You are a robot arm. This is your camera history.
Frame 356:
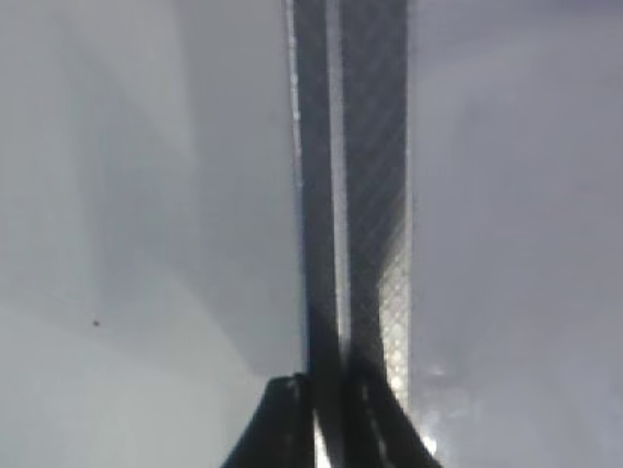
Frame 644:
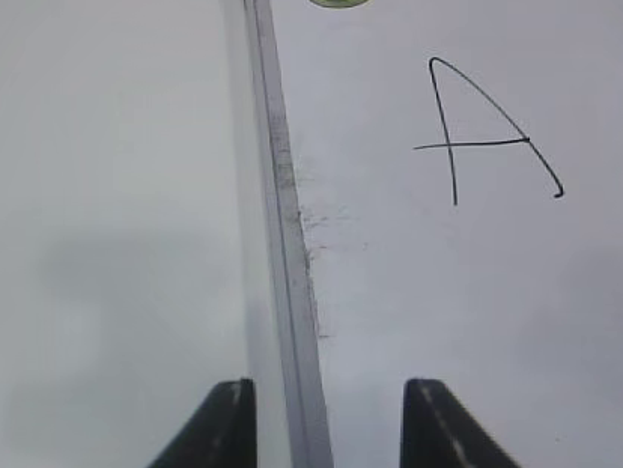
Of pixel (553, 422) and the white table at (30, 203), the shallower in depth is pixel (553, 422).
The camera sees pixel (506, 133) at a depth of 43.3 cm.
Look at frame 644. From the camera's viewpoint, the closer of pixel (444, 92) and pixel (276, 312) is pixel (276, 312).
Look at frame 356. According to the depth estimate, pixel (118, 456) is 13.0 cm from the camera.
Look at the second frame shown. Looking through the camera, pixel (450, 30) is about 49.5 cm away.
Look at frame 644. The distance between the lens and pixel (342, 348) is 34.8 cm.
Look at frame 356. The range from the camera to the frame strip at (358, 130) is 10.7 cm.
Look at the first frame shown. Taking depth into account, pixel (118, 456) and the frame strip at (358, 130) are 7.1 cm apart.
